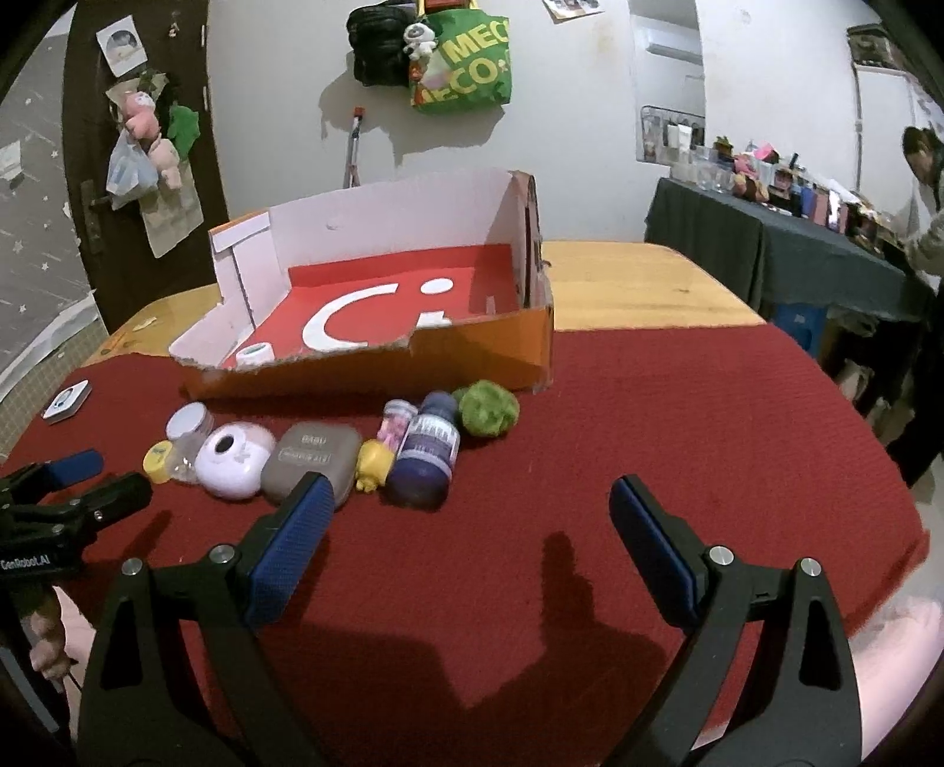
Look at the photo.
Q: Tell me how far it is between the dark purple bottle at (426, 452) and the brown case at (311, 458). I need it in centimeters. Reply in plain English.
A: A string stretched from the dark purple bottle to the brown case would measure 5.9 centimetres.
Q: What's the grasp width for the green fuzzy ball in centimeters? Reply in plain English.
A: The span of the green fuzzy ball from edge to edge is 3.2 centimetres.
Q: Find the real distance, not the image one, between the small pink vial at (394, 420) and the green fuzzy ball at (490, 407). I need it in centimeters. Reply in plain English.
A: The 3D distance between the small pink vial and the green fuzzy ball comes to 5.0 centimetres.
